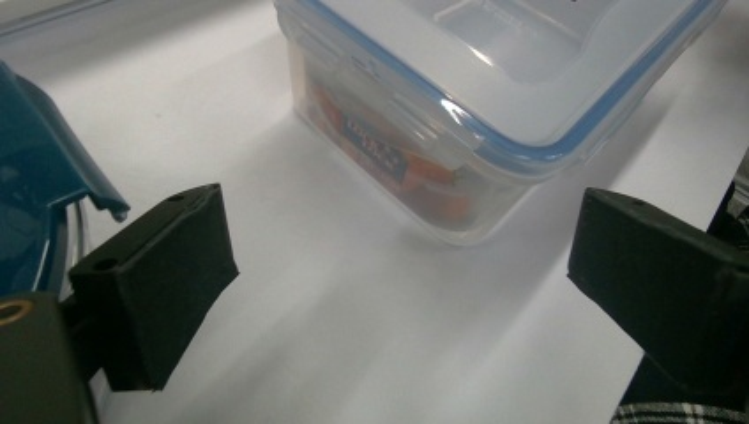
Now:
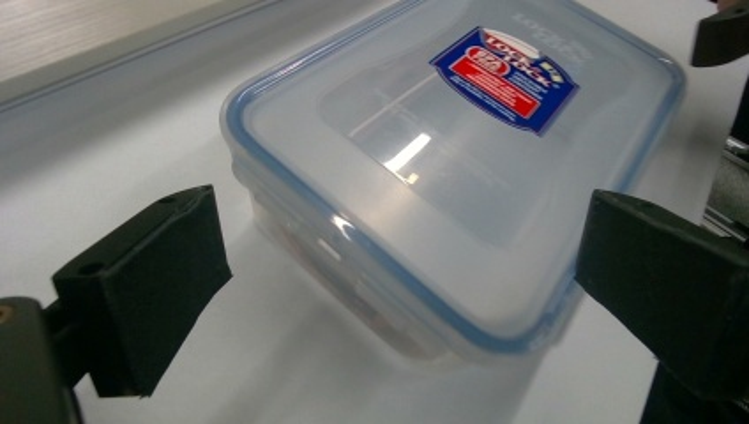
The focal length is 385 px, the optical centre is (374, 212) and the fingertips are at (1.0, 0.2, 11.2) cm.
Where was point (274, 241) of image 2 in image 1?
[311, 123]
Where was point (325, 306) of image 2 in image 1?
[359, 188]
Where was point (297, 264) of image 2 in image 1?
[332, 142]
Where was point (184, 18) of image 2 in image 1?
out of view
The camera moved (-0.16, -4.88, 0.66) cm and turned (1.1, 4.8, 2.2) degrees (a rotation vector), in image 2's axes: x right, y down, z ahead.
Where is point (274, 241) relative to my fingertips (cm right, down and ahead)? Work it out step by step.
Same point in image 1: (311, 123)
Lens distortion: small
With the camera's turn undone = (311, 123) rotated by (-1.1, -4.8, -2.2) degrees = (274, 132)
Parallax in y = 132 - 241 = -109 px
Pixels from centre = 132 - 212 = -80 px
Depth = (focal length * move down - pixels from centre * move ahead) / parallax = (385 * (-4.88) - (-80) * 0.66) / (-109) = (-1878.8 - (-52.8)) / (-109) = -1826 / (-109) = 16.8 cm
Right of the camera = (x - centre x) * depth / focal length = (274 - 374) * 16.8 / 385 = -4.4 cm
Down from the camera = (y - centre y) * depth / focal length = (241 - 212) * 16.8 / 385 = 1.3 cm
Offset = (right, down, depth) - fingertips = (-4.4, 1.3, 16.8) - (1.0, 0.2, 11.2) = (-5.4, 1.1, 5.6) cm
Between the fingers? no
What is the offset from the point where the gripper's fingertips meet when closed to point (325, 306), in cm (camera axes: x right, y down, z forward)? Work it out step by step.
Same point in image 1: (359, 188)
Lens distortion: small
With the camera's turn undone = (359, 188) rotated by (-1.1, -4.8, -2.2) degrees = (326, 196)
Parallax in y = 196 - 306 = -110 px
Pixels from centre = 196 - 212 = -16 px
Depth = (focal length * move down - pixels from centre * move ahead) / parallax = (385 * (-4.88) - (-16) * 0.66) / (-110) = (-1878.8 - (-10.56)) / (-110) = -1868.24 / (-110) = 17.0 cm
Right of the camera = (x - centre x) * depth / focal length = (325 - 374) * 17.0 / 385 = -2.2 cm
Down from the camera = (y - centre y) * depth / focal length = (306 - 212) * 17.0 / 385 = 4.2 cm
Offset = (right, down, depth) - fingertips = (-2.2, 4.2, 17.0) - (1.0, 0.2, 11.2) = (-3.2, 4.0, 5.8) cm
Between the fingers? no
